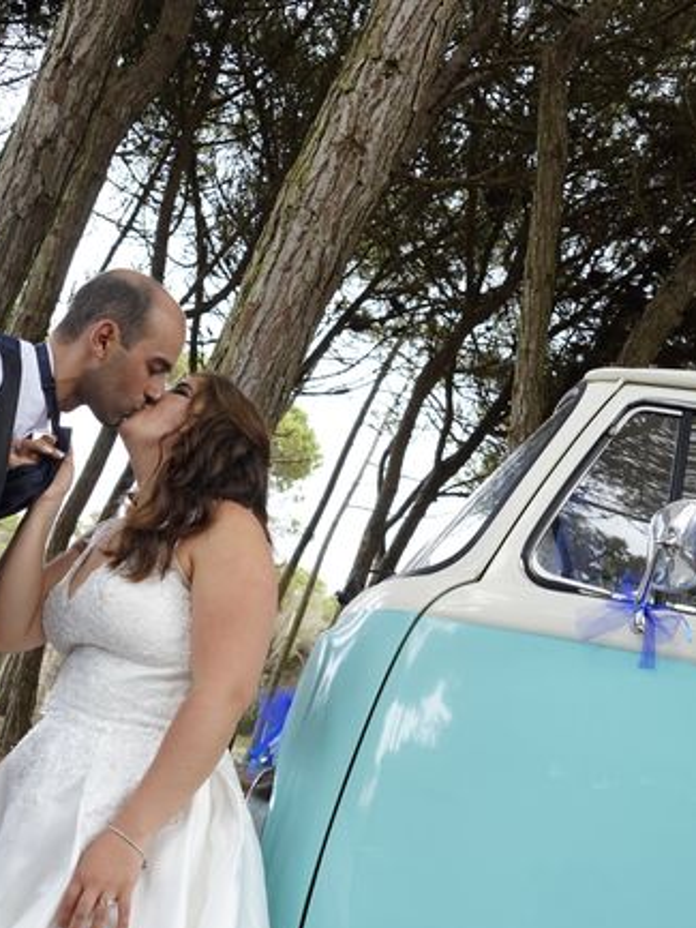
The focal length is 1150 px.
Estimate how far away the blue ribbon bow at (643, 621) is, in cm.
186.4
